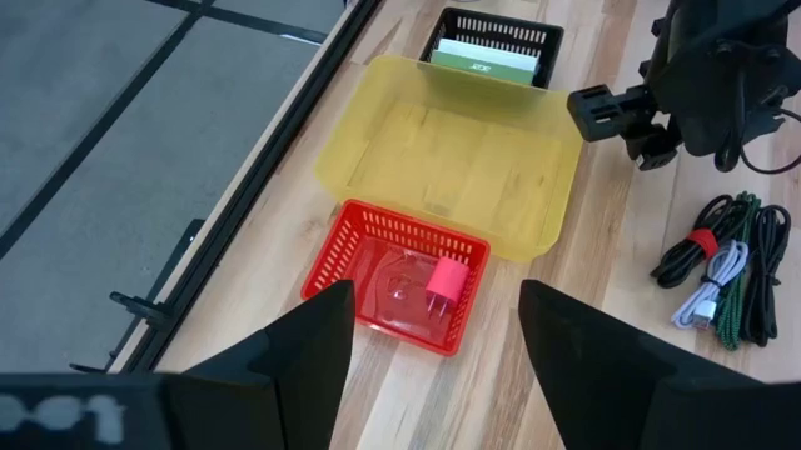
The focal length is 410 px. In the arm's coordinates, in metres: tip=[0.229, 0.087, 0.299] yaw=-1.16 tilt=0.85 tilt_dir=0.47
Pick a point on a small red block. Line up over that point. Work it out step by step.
Small red block: at (443, 286)
Spot straight below the gripper: (437, 405)
Offset right in the picture ≈ 0.010 m
Offset up in the picture ≈ 0.104 m
Picture right, in the arm's axes = (cos(yaw), sin(yaw)) = (cos(-1.16), sin(-1.16)) = (0.399, -0.917)
Picture up, in the arm's axes = (-sin(yaw), cos(yaw)) = (0.917, 0.399)
Move = offset right × picture right + offset up × picture up = 0.010 × (0.399, -0.917) + 0.104 × (0.917, 0.399) = (0.099, 0.032) m
New position = tip + move = (0.229, 0.087) + (0.099, 0.032) = (0.328, 0.119) m
Length of the move = √(0.099² + 0.032²) = 0.104 m
Lined up before the move (within 0.02 m)? 0.104 ≥ 0.02, so no
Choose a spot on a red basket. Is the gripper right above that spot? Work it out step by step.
Red basket: at (399, 275)
Spot straight below the gripper: (437, 405)
Offset right in the picture ≈ -0.035 m
Offset up in the picture ≈ 0.128 m
Picture right, in the arm's axes = (cos(yaw), sin(yaw)) = (cos(-1.16), sin(-1.16)) = (0.399, -0.917)
Picture up, in the arm's axes = (-sin(yaw), cos(yaw)) = (0.917, 0.399)
Move = offset right × picture right + offset up × picture up = -0.035 × (0.399, -0.917) + 0.128 × (0.917, 0.399) = (0.103, 0.083) m
New position = tip + move = (0.229, 0.087) + (0.103, 0.083) = (0.332, 0.170) m
Length of the move = √(0.103² + 0.083²) = 0.132 m
Lined up (within 0.02 m)? 0.132 ≥ 0.02, so no
